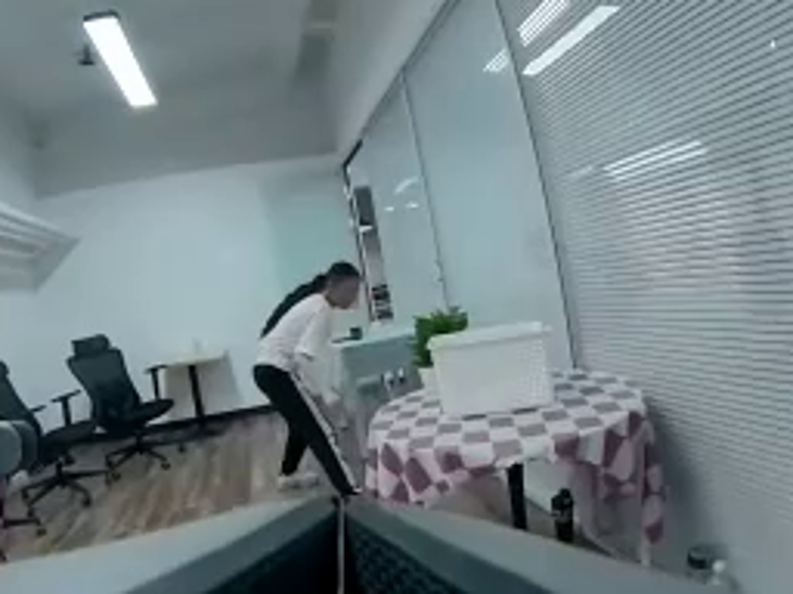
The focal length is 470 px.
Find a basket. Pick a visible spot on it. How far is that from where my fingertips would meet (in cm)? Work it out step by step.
Where the fingertips would meet: at (319, 494), depth ≈ 10.7 cm
Basket: at (490, 363), depth ≈ 125.3 cm
Forward = object depth - fingertip depth = 125.3 - 10.7 = 114.6 cm
Right of the fingertips ≈ 40.1 cm
Down from the fingertips ≈ 19.4 cm
Straight-line distance = √(forward² + right² + down²) = √(114.6² + 40.1² + 19.4²) = 123.0 cm
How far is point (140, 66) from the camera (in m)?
2.902
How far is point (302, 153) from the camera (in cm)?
468.6
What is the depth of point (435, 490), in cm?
107.3
